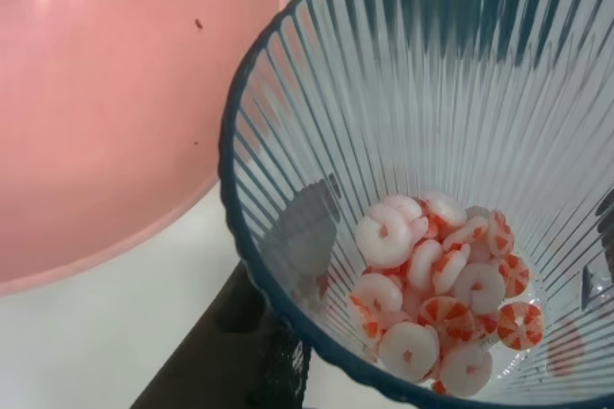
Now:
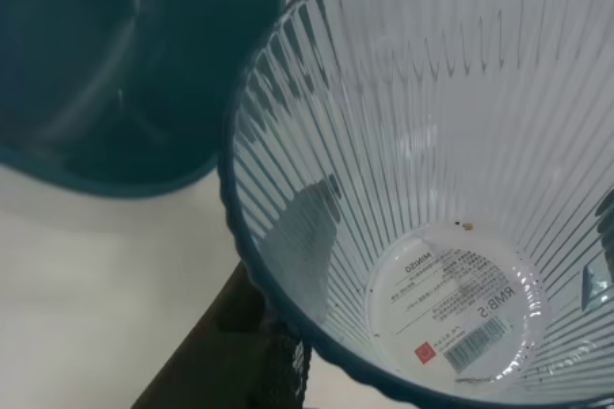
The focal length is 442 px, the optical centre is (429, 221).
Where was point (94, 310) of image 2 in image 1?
hidden
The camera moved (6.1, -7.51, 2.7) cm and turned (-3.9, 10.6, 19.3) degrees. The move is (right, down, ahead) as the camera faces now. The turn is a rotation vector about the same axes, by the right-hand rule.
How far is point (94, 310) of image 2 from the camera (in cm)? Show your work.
In image 1: hidden, so can't triangulate
Depth ≈ 22.3 cm
